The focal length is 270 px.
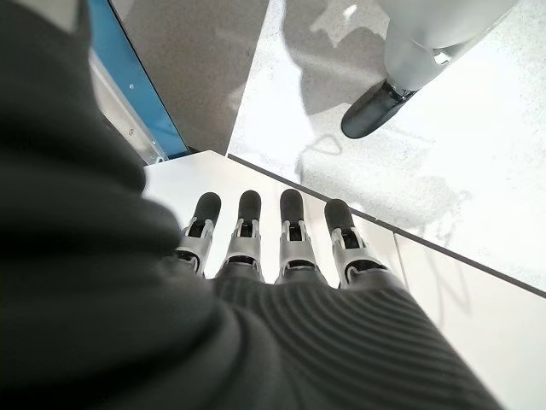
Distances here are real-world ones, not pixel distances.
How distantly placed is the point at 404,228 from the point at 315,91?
328 mm

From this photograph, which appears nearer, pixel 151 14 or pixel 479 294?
pixel 479 294

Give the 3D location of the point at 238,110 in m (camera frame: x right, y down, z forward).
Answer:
(-0.039, -0.181, 0.616)

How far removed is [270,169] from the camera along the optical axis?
631 millimetres

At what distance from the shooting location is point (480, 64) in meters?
0.429

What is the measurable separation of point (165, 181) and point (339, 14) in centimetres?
41.4

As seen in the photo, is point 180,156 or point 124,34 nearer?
point 124,34

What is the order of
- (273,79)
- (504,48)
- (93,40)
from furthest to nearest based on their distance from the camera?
1. (273,79)
2. (504,48)
3. (93,40)

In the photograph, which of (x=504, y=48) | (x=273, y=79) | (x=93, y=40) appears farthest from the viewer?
(x=273, y=79)

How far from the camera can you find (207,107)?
64.5 cm

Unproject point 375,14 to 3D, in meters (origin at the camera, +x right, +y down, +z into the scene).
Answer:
(0.199, -0.289, 0.456)

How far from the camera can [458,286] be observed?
404mm

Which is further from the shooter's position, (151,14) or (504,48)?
(151,14)

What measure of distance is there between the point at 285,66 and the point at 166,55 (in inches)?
11.28

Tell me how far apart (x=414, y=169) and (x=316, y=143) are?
187mm

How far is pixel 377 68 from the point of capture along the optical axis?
48.4 cm

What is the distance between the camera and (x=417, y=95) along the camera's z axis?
476 millimetres

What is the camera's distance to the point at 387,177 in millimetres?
529

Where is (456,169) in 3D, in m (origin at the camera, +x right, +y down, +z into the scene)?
(0.354, -0.035, 0.485)

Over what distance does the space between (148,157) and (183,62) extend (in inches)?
11.78

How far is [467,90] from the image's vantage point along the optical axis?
1.472ft

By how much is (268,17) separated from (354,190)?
14.92 inches

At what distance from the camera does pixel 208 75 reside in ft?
2.012
